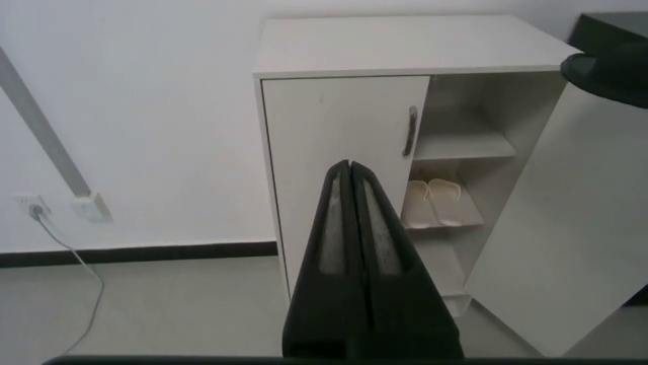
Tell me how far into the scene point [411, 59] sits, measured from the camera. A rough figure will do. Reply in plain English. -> Judging by eye, point [411, 59] is 41 centimeters from the camera.
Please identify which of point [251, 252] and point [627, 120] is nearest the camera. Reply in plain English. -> Comparing point [251, 252] with point [627, 120], the nearer to the camera is point [627, 120].
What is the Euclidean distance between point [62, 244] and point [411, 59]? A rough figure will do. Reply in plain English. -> The direct distance between point [62, 244] and point [411, 59] works out to 100 centimeters.
